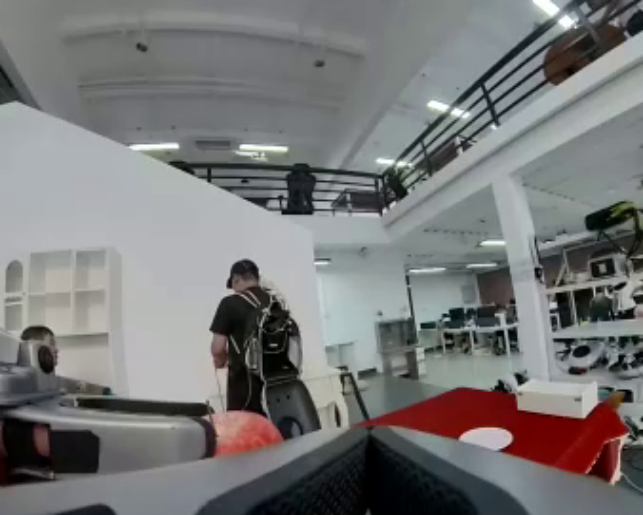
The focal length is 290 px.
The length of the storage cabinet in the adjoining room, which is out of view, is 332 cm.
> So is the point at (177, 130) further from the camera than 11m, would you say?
no
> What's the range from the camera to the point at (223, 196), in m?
2.69m
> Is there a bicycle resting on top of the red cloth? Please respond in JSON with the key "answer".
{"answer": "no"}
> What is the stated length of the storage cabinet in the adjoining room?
The stated length of the storage cabinet is 332 cm.
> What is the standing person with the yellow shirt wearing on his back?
The standing person's shirt is black rather than yellow, and he is wearing a backpack.
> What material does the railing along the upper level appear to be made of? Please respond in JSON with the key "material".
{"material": "metal"}
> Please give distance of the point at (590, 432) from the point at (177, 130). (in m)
8.26m
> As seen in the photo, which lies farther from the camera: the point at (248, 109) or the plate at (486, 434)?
the point at (248, 109)
